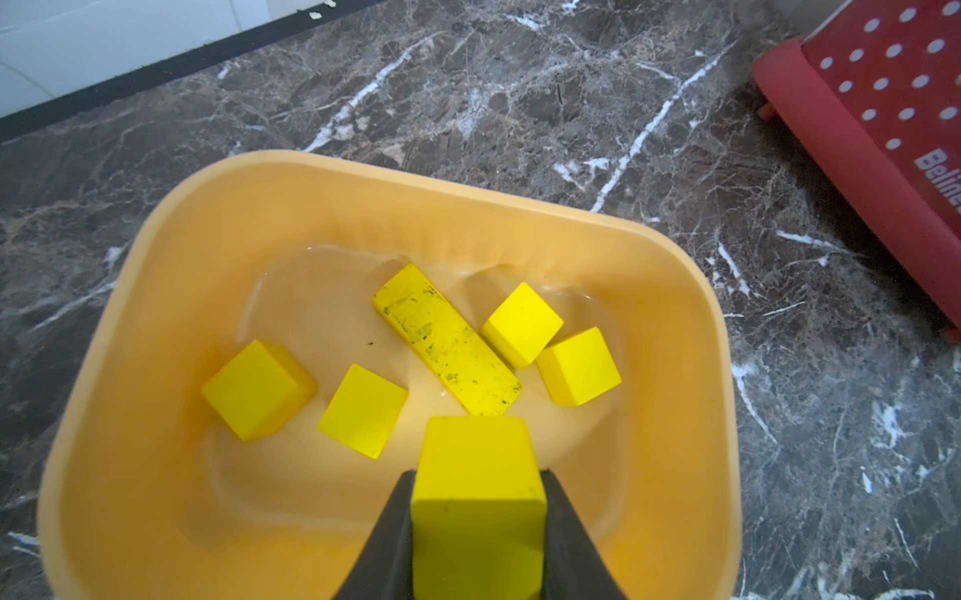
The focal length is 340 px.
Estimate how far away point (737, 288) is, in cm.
24.0
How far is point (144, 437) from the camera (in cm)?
13.0
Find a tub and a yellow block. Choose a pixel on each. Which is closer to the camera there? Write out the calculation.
Tub: at (129, 337), depth ≈ 12.1 cm
Yellow block: at (475, 514), depth ≈ 7.4 cm
Comparison: 7.4 < 12.1
Answer: yellow block
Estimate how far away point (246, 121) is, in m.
0.21
